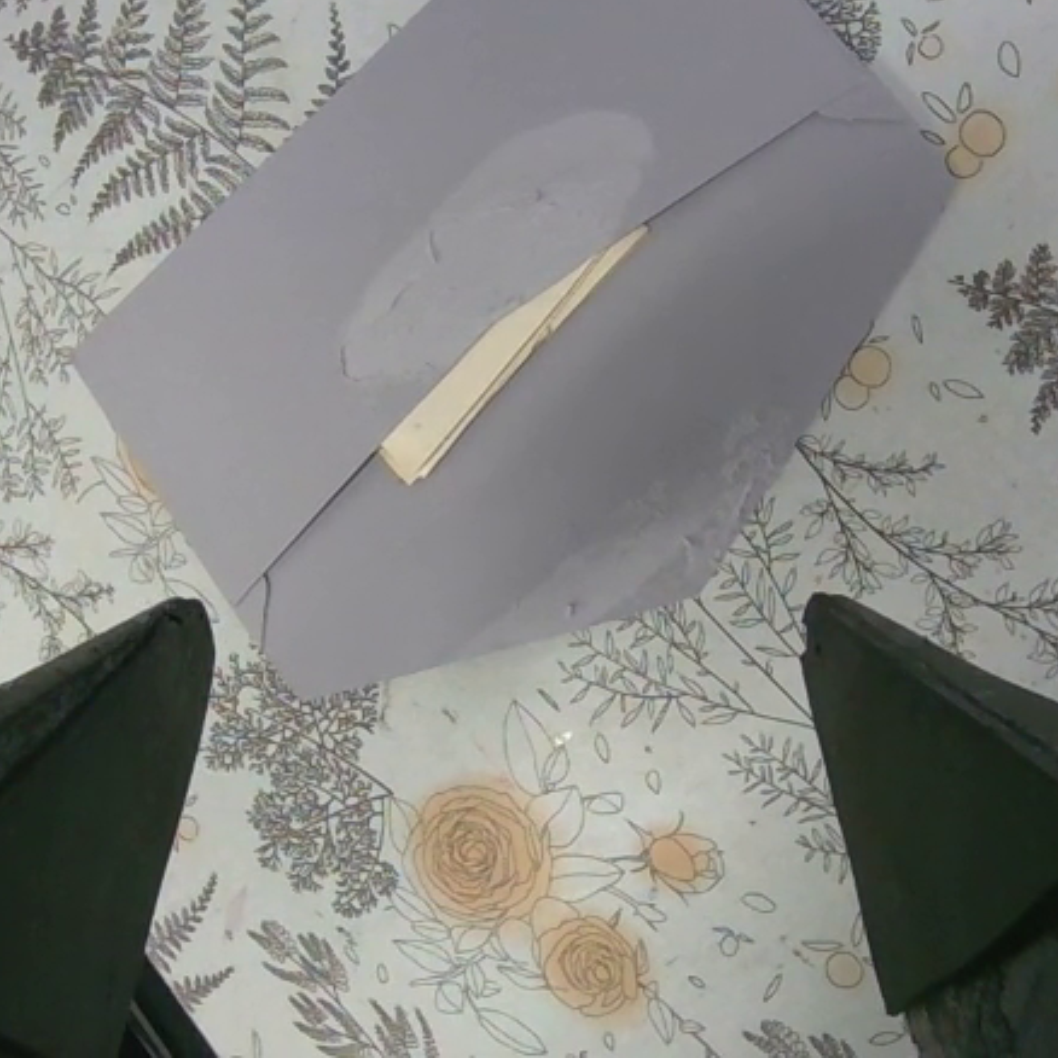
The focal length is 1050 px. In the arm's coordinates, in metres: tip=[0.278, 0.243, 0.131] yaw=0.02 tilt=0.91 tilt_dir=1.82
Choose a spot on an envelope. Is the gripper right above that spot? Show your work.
Envelope: pixel (617, 90)
Where the gripper would land: (645, 560)
Gap right in the picture ≈ -0.007 m
Gap up in the picture ≈ 0.119 m
Picture right, in the arm's axes = (cos(yaw), sin(yaw)) = (cos(0.02), sin(0.02)) = (1.000, 0.020)
Picture up, in the arm's axes = (-sin(yaw), cos(yaw)) = (-0.020, 1.000)
Move = gap right · picture right + gap up · picture up = -0.007 · (1.000, 0.020) + 0.119 · (-0.020, 1.000) = (-0.009, 0.119) m
New position = tip + move = (0.278, 0.243) + (-0.009, 0.119) = (0.269, 0.362) m
Distance to move = √((-0.009)² + 0.119²) = 0.119 m
Lined up (within 0.02 m)? 0.119 ≥ 0.02, so no
